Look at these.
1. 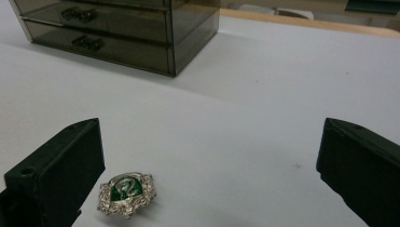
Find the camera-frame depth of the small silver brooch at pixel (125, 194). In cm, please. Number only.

13.7

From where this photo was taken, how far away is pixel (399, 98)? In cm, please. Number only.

22.0

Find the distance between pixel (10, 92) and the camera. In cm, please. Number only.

22.8

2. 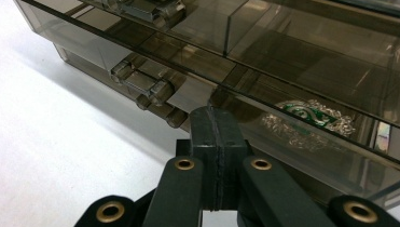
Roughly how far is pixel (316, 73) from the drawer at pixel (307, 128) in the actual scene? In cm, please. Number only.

1.6

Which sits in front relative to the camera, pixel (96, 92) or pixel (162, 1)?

pixel (162, 1)

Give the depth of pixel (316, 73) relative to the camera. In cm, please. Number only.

7.2

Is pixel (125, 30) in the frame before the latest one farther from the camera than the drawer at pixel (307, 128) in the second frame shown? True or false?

True

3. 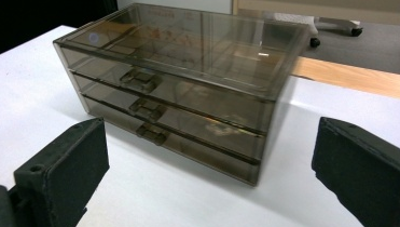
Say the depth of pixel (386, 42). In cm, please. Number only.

158.2

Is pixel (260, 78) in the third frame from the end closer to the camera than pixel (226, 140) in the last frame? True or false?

False

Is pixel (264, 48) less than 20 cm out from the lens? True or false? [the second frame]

True

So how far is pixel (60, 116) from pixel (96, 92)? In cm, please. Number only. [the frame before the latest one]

3.1

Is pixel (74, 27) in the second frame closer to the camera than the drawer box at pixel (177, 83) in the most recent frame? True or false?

True

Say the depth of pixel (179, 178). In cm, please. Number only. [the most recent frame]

23.0

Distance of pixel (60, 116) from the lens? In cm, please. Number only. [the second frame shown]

16.6

